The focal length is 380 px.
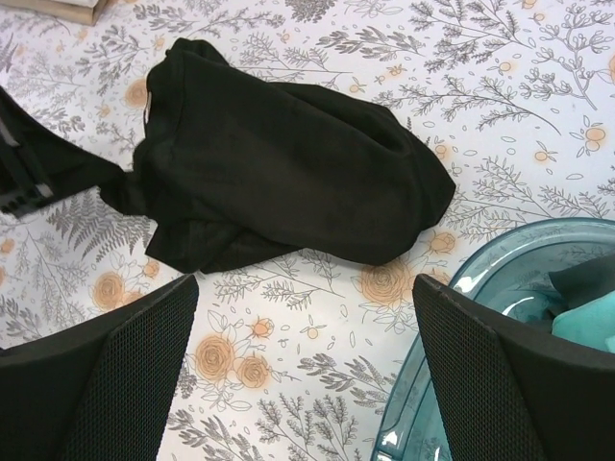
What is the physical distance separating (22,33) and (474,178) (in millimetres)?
658

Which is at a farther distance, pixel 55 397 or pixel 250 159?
pixel 250 159

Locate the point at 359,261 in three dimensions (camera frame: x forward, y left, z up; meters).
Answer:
(0.302, -0.041, -0.021)

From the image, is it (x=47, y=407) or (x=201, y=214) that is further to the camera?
(x=201, y=214)

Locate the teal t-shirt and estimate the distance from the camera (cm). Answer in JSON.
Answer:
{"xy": [586, 322], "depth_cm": 18.6}

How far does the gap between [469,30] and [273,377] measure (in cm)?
36.3

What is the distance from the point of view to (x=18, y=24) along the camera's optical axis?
0.560 meters

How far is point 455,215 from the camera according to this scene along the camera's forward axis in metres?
0.313

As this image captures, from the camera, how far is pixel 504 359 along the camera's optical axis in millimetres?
79

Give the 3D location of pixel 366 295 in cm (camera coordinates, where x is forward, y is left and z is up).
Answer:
(32.0, -5.0, -5.1)

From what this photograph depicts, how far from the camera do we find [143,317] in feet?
0.331

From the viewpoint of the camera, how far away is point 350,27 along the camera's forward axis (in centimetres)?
38.7

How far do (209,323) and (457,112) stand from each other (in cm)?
29.8

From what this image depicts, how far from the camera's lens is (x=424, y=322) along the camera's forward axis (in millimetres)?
134

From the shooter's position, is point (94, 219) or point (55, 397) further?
point (94, 219)

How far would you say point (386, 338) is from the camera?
1.007 ft

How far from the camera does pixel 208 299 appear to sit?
36.3cm

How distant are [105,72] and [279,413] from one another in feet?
1.508
